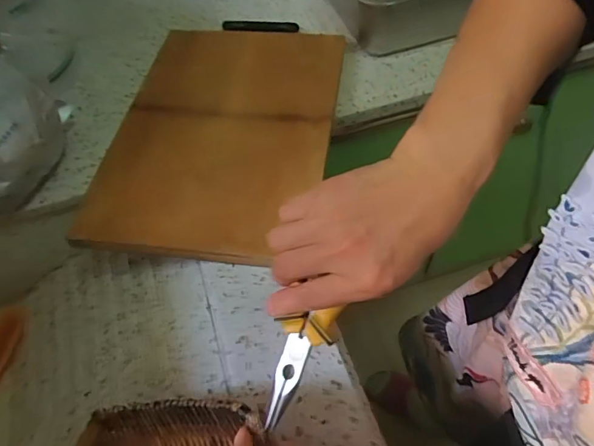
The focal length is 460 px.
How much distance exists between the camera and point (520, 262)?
0.432 metres

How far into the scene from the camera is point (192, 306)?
0.503 meters

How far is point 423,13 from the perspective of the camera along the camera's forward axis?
24.98 inches

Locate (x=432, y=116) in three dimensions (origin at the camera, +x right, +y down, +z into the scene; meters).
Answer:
(0.083, -0.065, 0.280)

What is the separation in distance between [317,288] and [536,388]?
14.6cm

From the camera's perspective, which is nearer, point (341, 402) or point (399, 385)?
point (341, 402)

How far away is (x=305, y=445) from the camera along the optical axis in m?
0.393

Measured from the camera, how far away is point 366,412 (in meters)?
0.412

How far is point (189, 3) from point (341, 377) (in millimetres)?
665

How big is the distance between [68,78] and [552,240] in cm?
67.4

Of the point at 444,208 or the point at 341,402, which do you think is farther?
the point at 341,402

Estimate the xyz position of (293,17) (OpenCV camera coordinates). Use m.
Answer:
(-0.006, -0.329, 0.735)

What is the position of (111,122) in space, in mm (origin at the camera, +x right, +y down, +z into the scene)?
(-258, -140, 640)

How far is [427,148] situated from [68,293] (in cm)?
55.7

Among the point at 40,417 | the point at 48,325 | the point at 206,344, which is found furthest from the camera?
the point at 48,325

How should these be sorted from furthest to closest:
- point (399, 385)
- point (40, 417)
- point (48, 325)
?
point (399, 385)
point (48, 325)
point (40, 417)

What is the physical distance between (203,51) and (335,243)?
501 millimetres

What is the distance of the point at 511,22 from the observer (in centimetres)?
26.5

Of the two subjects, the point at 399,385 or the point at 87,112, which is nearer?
the point at 87,112

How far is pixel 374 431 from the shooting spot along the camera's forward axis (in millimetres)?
403

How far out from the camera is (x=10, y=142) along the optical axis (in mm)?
498

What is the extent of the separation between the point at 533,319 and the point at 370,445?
190 mm

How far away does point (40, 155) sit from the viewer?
52.8cm
